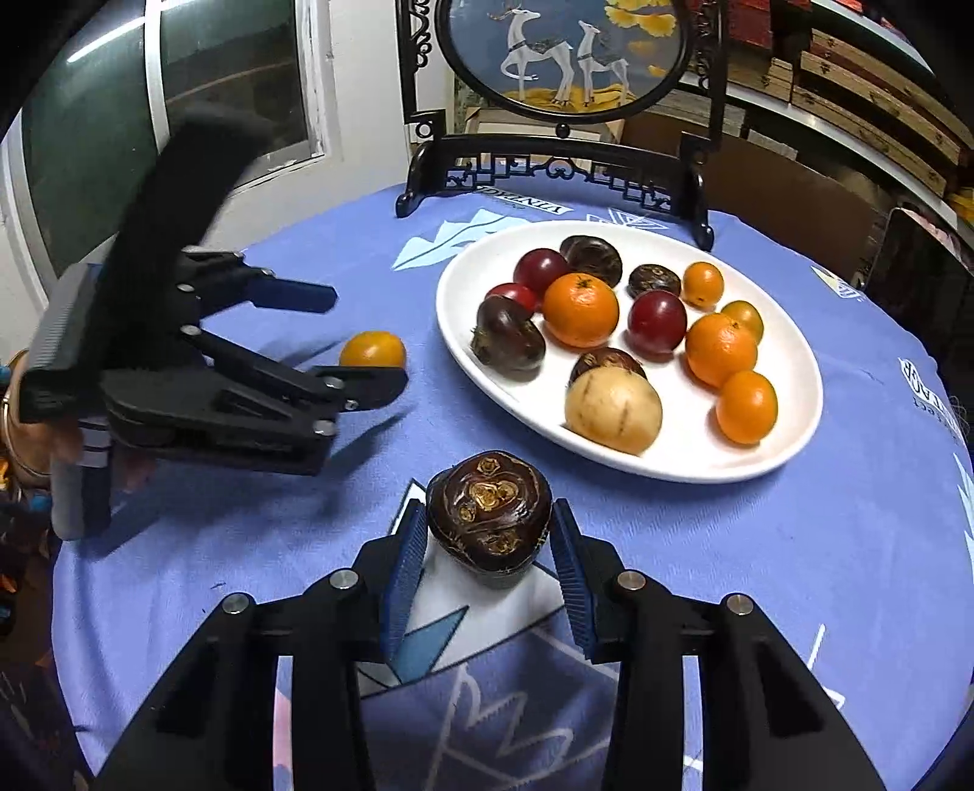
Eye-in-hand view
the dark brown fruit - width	4.1 centimetres
